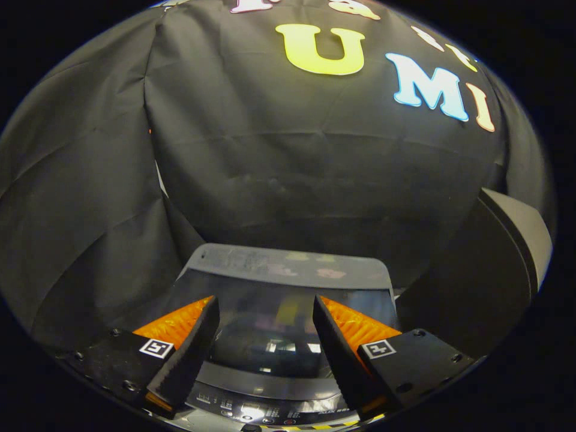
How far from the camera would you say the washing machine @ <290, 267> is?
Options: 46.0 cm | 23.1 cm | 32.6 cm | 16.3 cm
32.6 cm
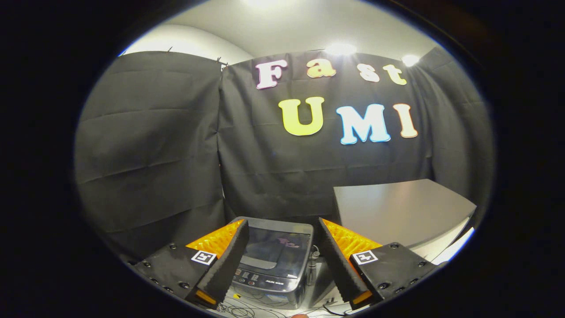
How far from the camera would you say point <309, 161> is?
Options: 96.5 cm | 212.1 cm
96.5 cm
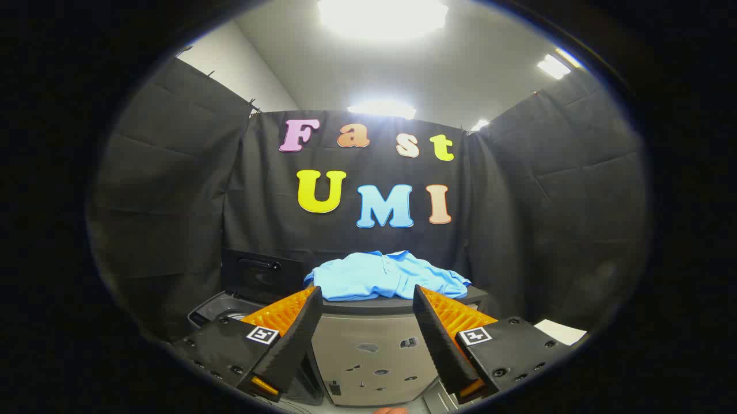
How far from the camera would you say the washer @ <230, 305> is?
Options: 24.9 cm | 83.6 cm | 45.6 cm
45.6 cm
